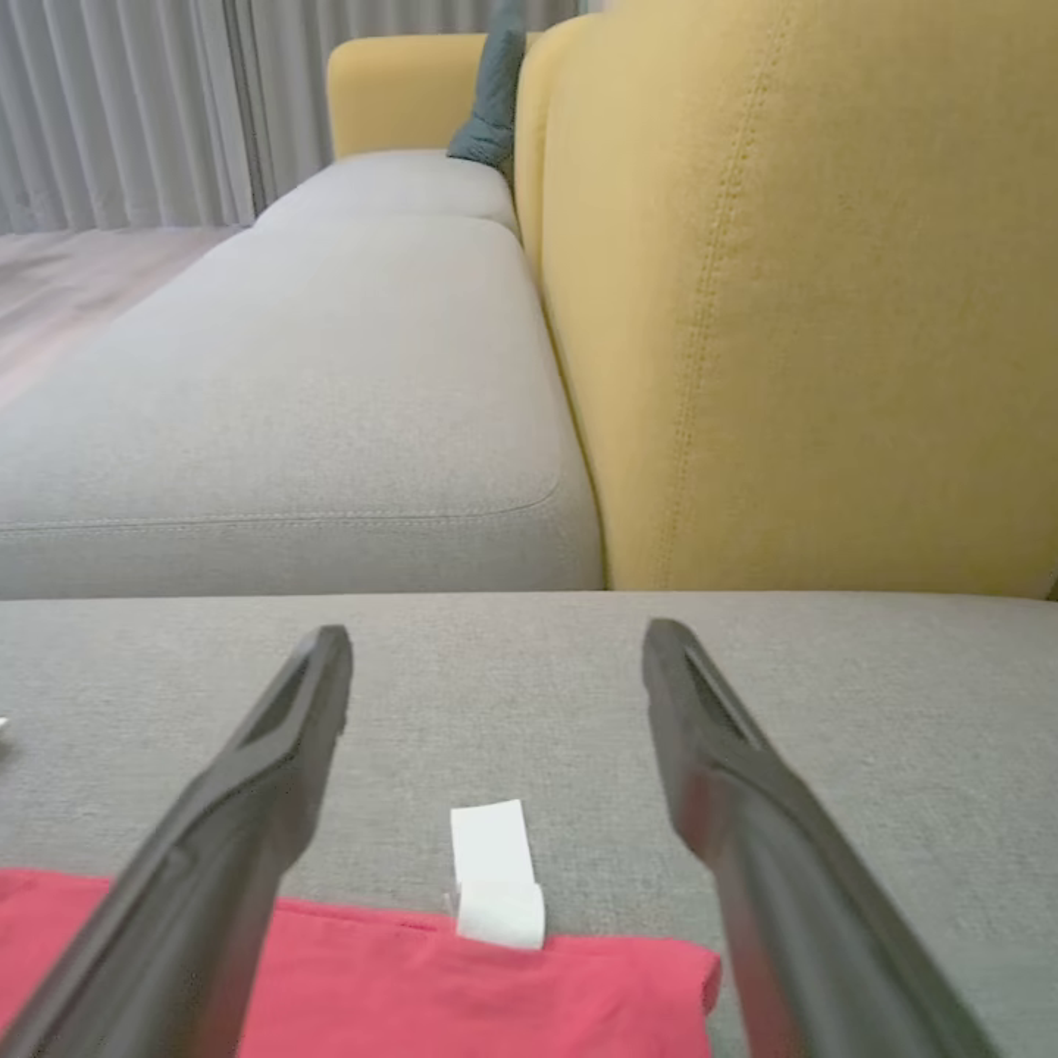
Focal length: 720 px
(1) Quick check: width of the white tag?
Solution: roughly 26 mm
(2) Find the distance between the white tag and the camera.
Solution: roughly 226 mm
